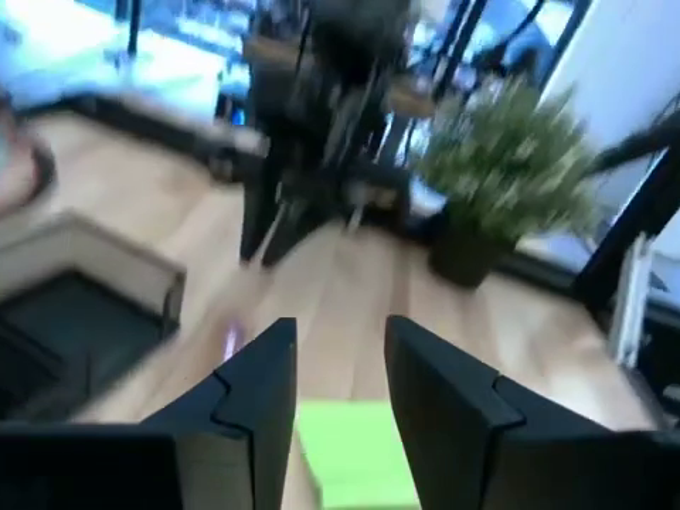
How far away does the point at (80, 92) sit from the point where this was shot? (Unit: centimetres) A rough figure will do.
Around 65cm.
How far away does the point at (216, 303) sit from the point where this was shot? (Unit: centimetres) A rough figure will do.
Around 39cm.
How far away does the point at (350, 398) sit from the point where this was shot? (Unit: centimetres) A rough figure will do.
Around 34cm.
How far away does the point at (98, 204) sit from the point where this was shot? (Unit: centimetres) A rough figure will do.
Around 46cm.
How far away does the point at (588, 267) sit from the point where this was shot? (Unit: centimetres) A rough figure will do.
Around 60cm.
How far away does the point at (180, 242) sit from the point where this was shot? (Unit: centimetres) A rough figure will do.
Around 45cm.
